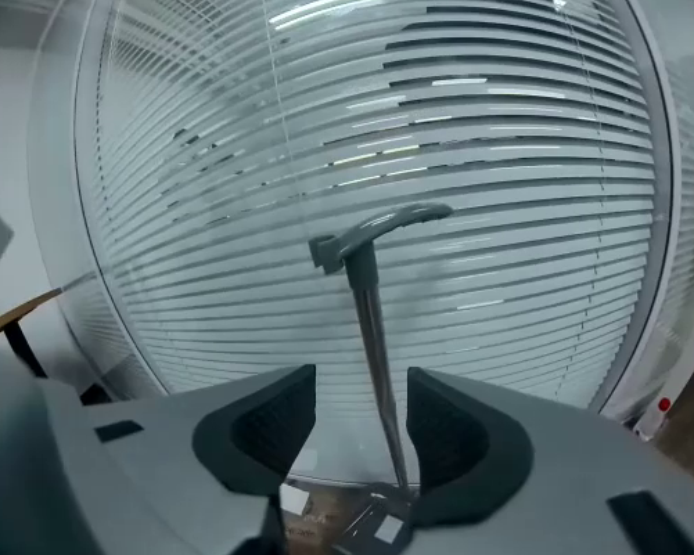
Pick the nearer of point <176, 378> and point <396, 367>.

point <396, 367>

What's the z-distance of point <510, 240> from the camera? Give it in centimeters.

17.5 cm

Depth of point <337, 421> from the viewer? Give it in centimeters.

33.0 cm

What's the straight distance from point <510, 240> over to point <355, 197>? Give it in centimeters.

16.3 cm

What's the distance to point <266, 258> from the camera position? Give it in centimeters.

23.2 cm

In this picture, how far from the camera is point <355, 197>? Give it in centimeters.

19.0 cm

